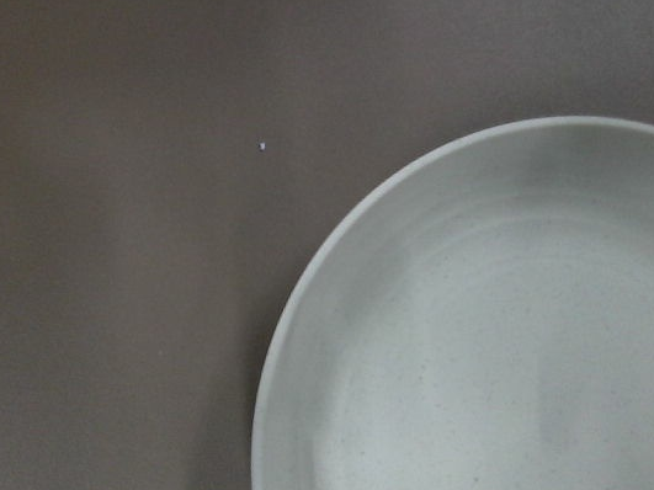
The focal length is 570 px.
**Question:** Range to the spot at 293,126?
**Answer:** The camera is 195 millimetres from the spot at 293,126.

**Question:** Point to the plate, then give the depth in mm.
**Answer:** 503,369, 188 millimetres

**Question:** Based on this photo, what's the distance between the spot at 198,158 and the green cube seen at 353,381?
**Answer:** I can't find the green cube in this picture.

